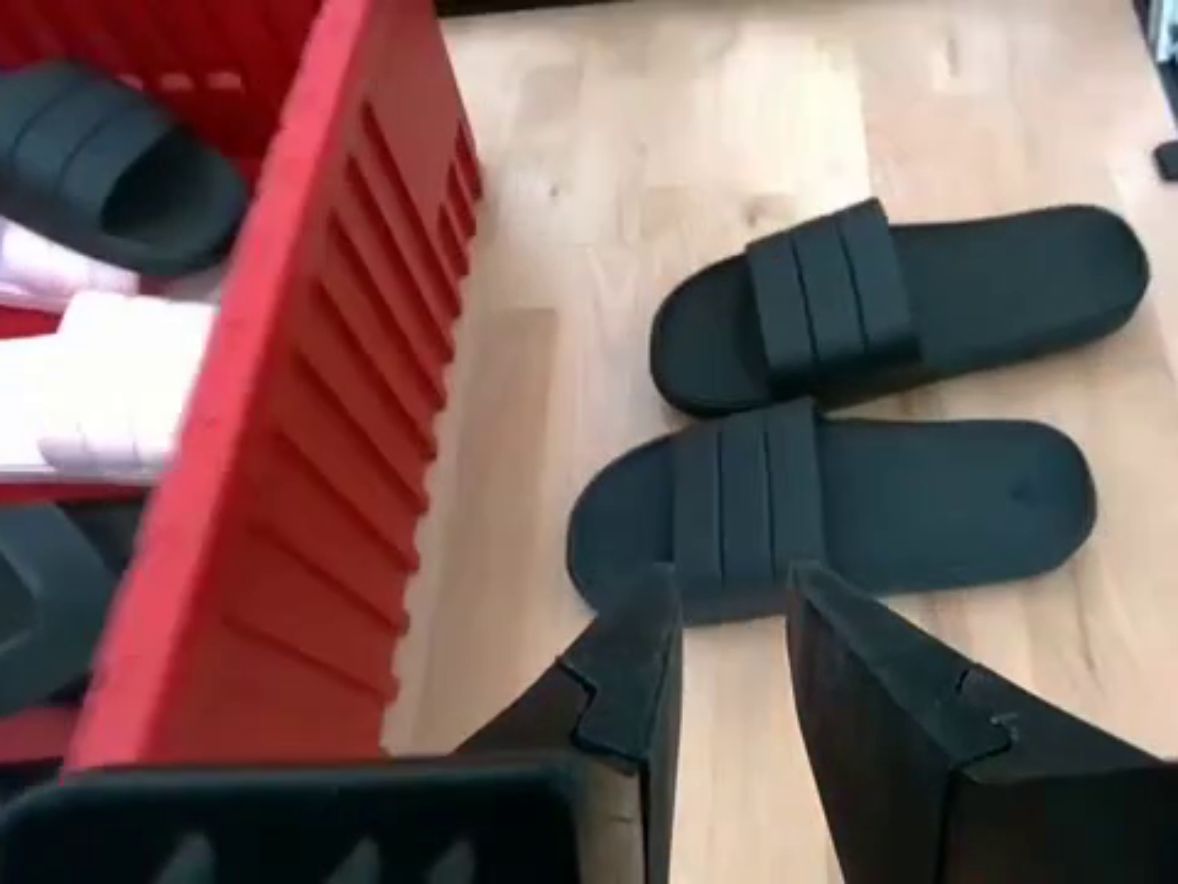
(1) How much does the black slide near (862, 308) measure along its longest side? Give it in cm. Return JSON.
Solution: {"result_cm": 26.0}
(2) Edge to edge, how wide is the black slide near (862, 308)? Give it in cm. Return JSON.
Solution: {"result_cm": 9.7}
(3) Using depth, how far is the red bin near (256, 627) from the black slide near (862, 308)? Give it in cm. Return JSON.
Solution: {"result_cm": 28.8}
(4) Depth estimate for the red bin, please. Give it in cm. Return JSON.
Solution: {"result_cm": 24.2}
